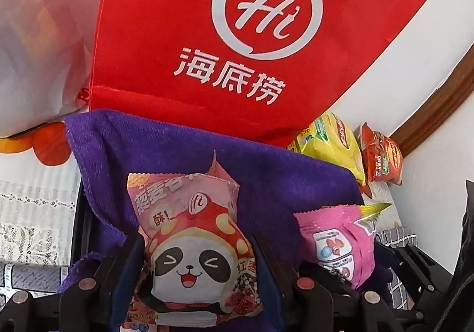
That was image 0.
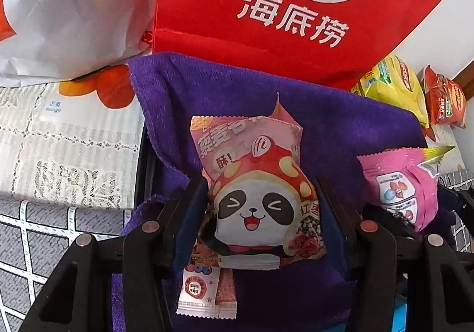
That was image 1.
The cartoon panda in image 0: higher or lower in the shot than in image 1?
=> Lower
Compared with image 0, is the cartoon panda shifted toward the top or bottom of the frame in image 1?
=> Top
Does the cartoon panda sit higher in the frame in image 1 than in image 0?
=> Yes
